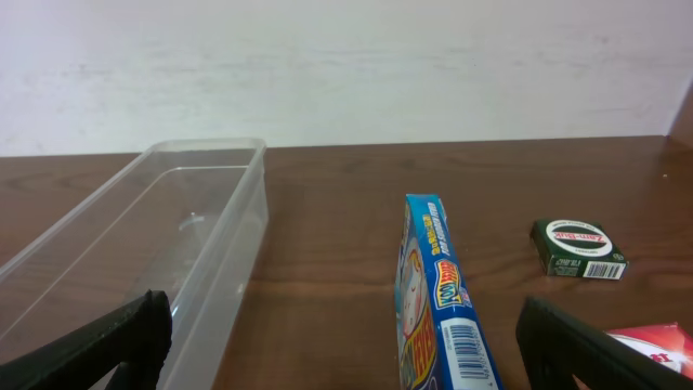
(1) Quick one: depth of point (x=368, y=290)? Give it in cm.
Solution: 32.6 cm
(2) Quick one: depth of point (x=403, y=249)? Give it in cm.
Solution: 28.1 cm
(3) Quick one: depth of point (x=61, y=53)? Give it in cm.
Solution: 53.8 cm
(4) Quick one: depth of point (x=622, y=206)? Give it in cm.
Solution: 42.8 cm
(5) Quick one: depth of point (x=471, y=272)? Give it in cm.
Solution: 34.2 cm
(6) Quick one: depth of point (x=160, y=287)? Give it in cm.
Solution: 33.6 cm
